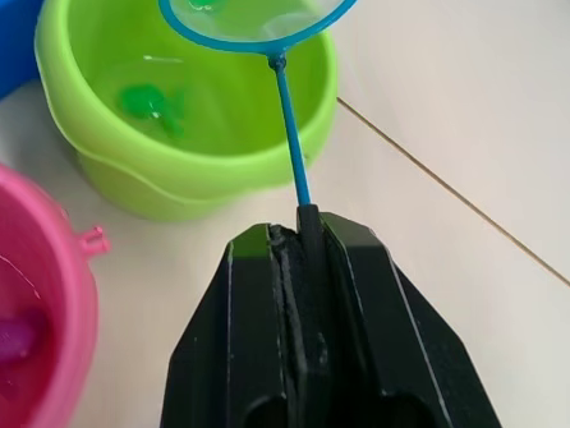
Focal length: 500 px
Can you see the lime-green round plastic bucket? Reply YES or NO.
YES
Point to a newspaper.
This image doesn't seem to have a newspaper in it.
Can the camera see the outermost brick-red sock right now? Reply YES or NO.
NO
